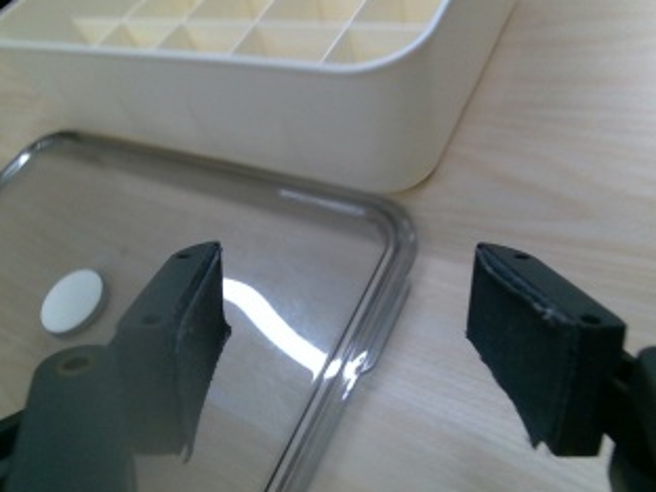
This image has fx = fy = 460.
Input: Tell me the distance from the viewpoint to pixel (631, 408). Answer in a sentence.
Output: Along the camera's viewing axis, pixel (631, 408) is 6.7 cm out.
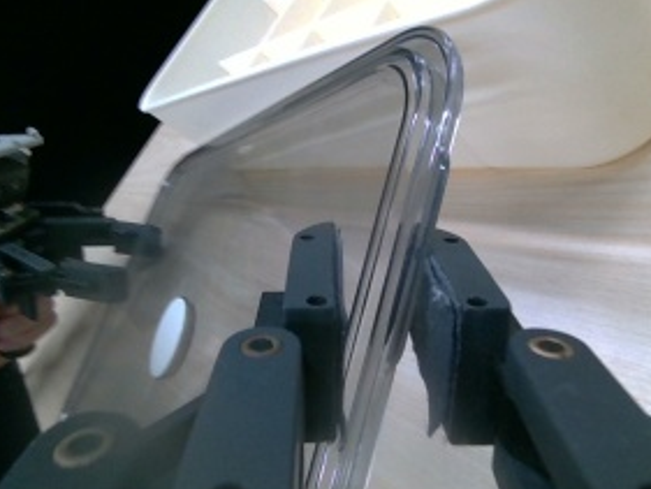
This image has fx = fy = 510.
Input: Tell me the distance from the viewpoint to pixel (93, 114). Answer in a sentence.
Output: Along the camera's viewing axis, pixel (93, 114) is 118.9 cm out.
